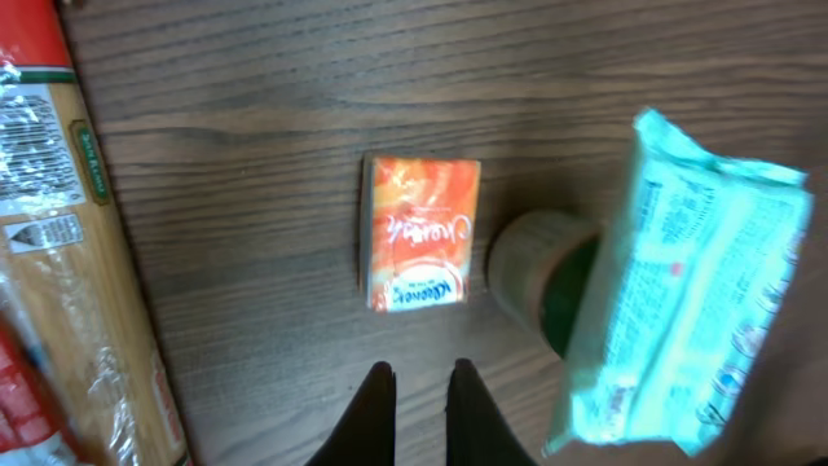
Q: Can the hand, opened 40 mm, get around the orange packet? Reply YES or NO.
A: NO
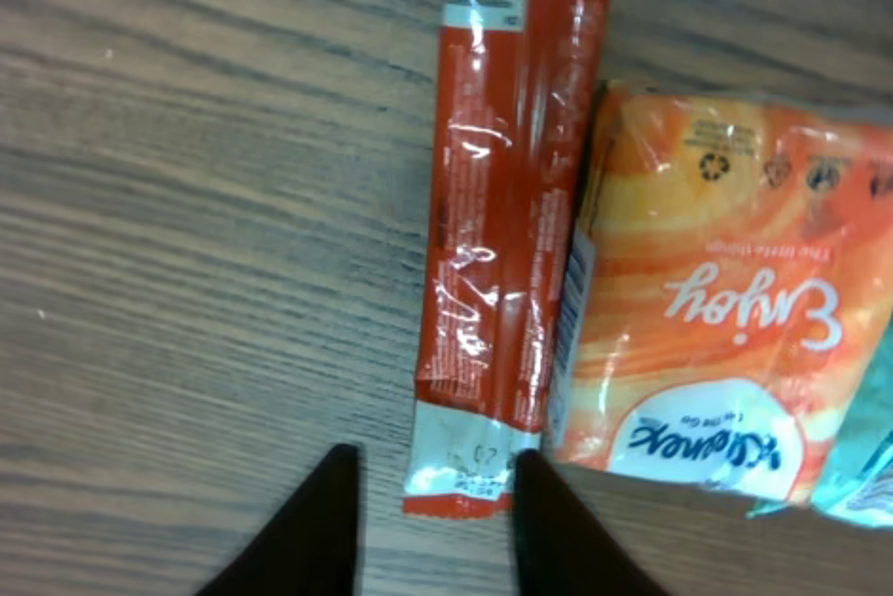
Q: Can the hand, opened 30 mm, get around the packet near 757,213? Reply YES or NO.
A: NO
